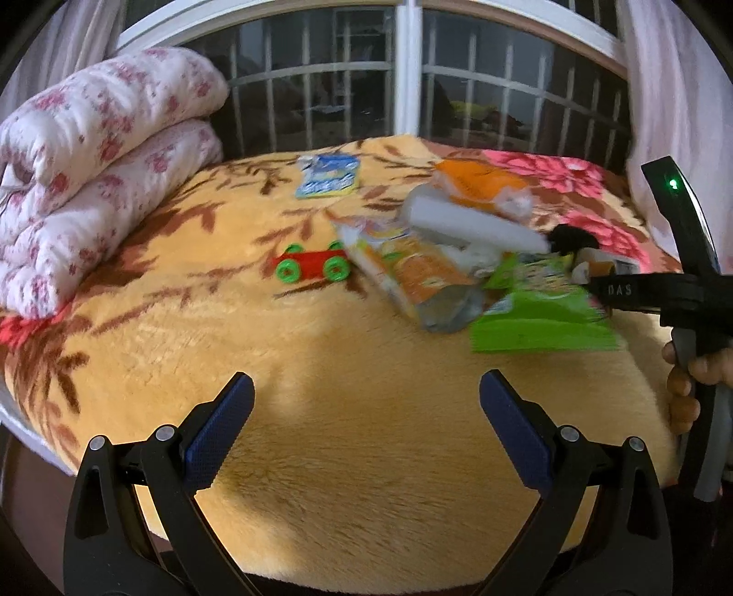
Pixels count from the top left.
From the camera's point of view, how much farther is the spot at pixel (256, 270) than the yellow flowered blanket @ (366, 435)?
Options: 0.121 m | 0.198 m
0.121 m
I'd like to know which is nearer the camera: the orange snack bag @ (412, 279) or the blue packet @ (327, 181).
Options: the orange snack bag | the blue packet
the orange snack bag
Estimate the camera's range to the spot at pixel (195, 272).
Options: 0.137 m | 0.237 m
0.237 m
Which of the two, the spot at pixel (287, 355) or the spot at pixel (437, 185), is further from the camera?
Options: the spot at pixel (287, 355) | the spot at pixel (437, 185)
the spot at pixel (437, 185)
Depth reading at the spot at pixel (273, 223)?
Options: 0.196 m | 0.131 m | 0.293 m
0.293 m
